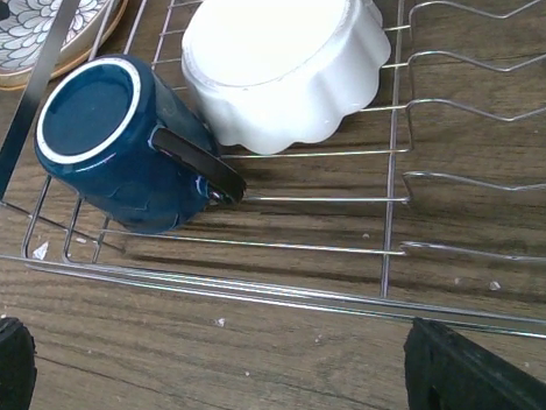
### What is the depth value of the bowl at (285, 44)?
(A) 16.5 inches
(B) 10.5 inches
(B) 10.5 inches

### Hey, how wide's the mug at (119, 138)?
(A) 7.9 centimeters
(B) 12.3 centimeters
(A) 7.9 centimeters

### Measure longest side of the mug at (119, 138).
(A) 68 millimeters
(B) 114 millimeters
(B) 114 millimeters

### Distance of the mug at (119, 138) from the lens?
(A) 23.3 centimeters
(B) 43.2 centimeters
(A) 23.3 centimeters

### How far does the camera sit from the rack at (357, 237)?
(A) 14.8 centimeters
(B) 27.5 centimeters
(B) 27.5 centimeters

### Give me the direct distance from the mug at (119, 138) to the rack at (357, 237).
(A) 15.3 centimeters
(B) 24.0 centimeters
(A) 15.3 centimeters

